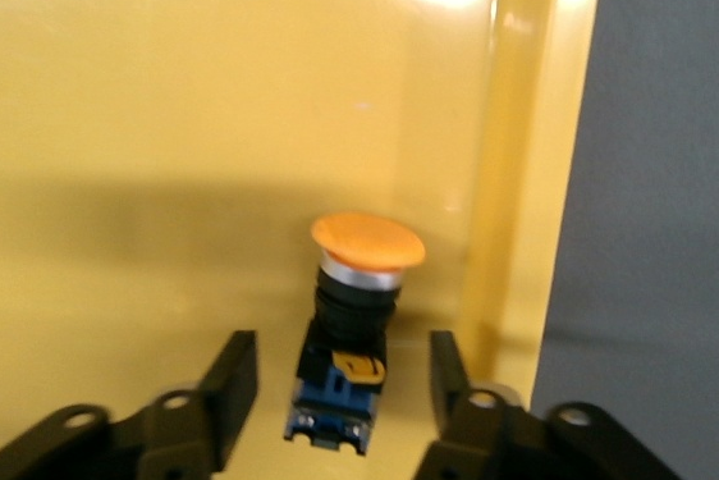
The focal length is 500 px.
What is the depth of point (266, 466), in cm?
21.1
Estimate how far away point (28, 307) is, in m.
0.196
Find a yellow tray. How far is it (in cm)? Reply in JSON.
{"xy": [200, 67], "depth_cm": 17.8}
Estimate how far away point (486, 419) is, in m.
0.107
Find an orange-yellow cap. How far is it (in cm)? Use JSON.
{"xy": [367, 242], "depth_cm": 16.2}
